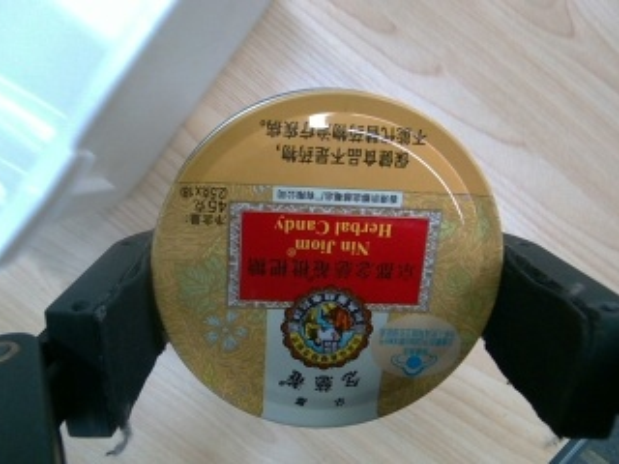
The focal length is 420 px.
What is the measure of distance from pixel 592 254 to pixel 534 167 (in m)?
0.066

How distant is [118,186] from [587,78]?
263 millimetres

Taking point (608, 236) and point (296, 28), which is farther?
point (608, 236)

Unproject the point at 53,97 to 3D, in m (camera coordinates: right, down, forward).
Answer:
(-0.135, -0.071, 0.213)

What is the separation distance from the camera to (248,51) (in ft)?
0.729

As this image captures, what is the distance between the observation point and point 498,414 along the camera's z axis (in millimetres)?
269

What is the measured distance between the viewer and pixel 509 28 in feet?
0.778

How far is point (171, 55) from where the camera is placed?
0.170 meters

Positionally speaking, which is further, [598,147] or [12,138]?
[598,147]

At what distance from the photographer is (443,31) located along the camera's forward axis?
23.3cm

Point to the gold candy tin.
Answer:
(322, 256)

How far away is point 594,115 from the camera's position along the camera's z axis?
0.249 meters

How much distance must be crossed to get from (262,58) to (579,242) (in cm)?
21.4

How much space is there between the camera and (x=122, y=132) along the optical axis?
0.170 metres

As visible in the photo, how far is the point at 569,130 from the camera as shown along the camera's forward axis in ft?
0.816

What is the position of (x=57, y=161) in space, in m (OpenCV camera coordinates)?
(-0.062, -0.017, 0.100)

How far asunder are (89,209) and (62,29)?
0.310ft
